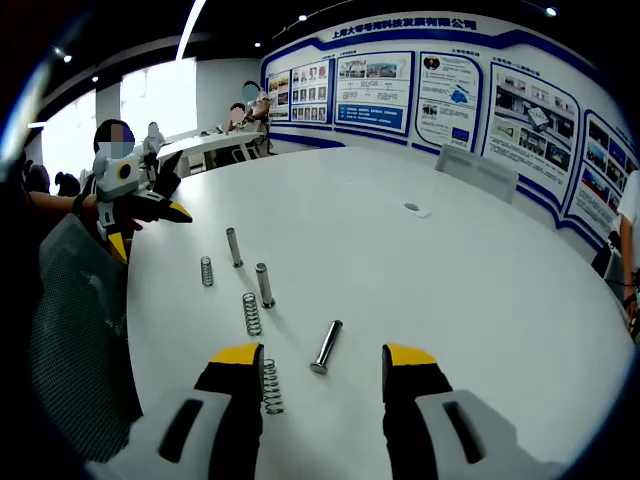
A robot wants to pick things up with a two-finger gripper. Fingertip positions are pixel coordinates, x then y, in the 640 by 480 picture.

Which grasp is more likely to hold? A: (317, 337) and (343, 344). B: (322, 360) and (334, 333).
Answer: A

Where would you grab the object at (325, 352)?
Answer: [[312, 340], [344, 351]]

